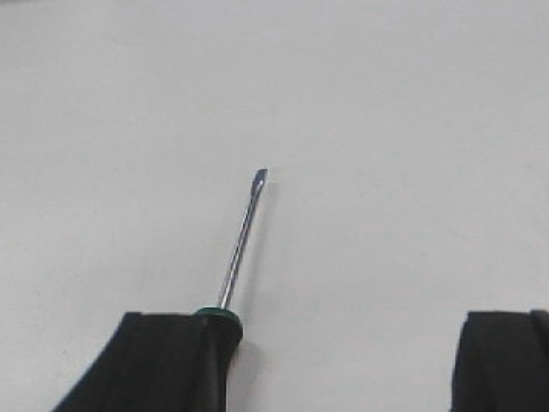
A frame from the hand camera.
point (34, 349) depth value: 40.6 cm
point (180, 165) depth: 47.4 cm
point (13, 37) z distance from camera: 60.6 cm
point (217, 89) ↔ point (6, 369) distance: 21.8 cm
